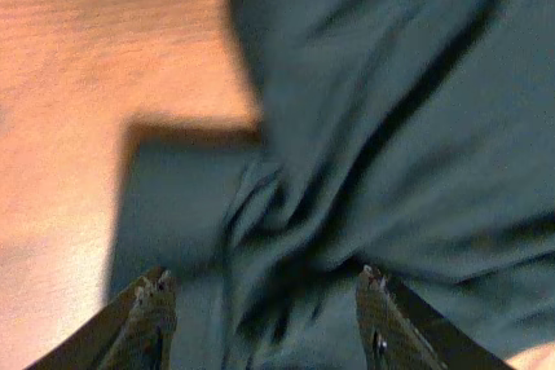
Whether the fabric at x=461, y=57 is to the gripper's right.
Yep.
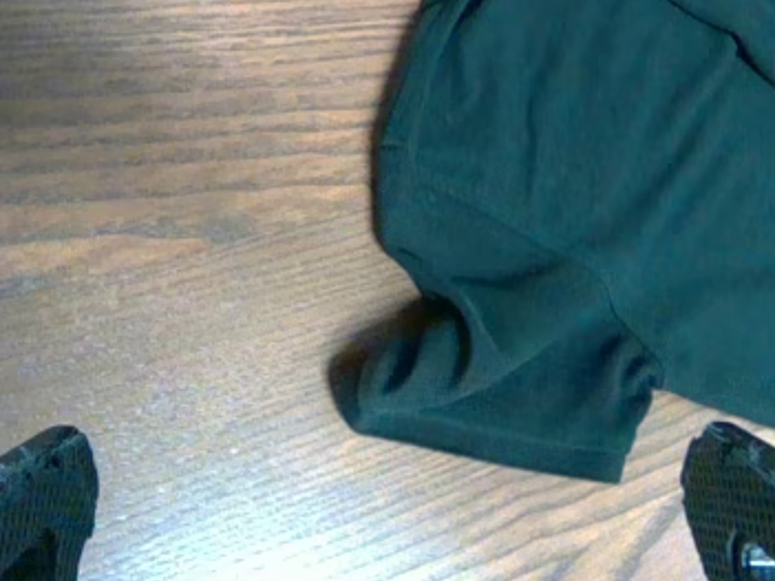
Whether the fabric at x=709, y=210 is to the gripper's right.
Yep.
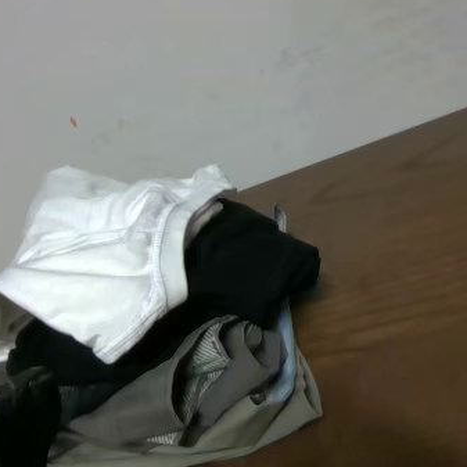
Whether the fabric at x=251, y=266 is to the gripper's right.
Nope.
